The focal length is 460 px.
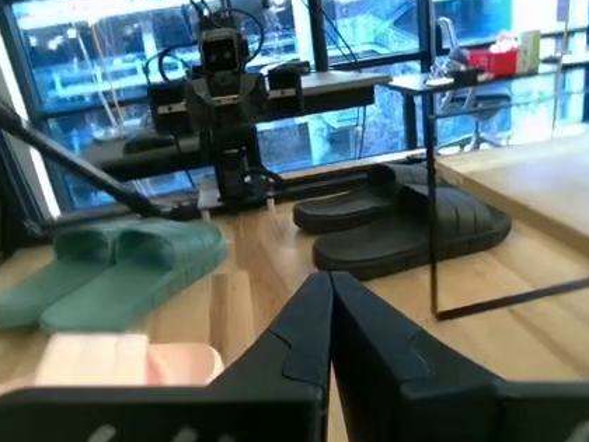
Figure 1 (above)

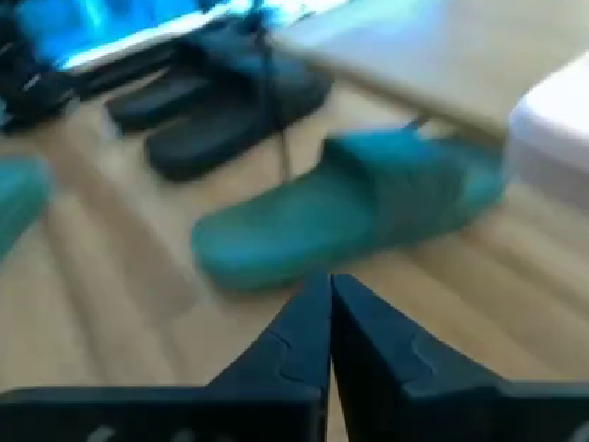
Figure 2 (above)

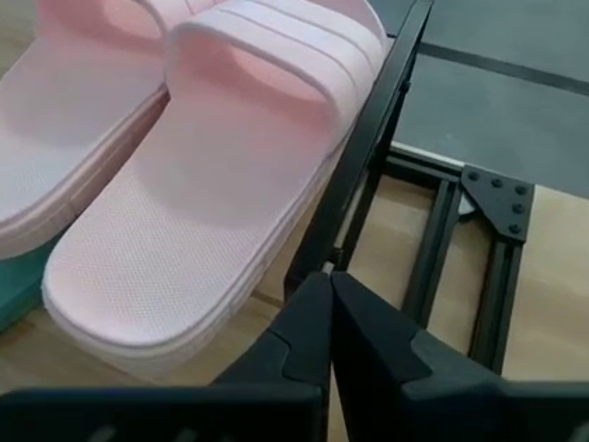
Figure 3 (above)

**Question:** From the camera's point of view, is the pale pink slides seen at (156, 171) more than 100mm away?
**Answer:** yes

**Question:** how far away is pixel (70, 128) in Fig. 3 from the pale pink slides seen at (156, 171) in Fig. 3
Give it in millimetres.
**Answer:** 55mm

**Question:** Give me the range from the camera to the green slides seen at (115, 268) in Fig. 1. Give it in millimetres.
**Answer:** 539mm

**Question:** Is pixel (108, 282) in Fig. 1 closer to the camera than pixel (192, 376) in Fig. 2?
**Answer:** no

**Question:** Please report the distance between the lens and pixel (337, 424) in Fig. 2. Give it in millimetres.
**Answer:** 257mm

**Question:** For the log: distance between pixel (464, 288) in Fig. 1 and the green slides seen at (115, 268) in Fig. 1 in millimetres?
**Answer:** 389mm

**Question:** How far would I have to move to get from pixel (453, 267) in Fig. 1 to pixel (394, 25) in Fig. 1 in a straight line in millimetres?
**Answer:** 3257mm

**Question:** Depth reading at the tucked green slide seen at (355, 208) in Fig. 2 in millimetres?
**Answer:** 347mm

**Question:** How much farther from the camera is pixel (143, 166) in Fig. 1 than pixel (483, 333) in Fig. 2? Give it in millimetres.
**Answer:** 729mm

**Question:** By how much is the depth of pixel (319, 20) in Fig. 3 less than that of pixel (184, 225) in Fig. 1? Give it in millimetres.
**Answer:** 367mm

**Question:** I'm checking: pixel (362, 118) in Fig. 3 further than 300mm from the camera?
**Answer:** no

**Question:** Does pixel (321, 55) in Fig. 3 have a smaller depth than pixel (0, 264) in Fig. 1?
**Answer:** yes

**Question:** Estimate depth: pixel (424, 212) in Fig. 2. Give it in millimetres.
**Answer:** 333mm

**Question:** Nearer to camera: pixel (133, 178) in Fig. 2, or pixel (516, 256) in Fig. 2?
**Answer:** pixel (516, 256) in Fig. 2

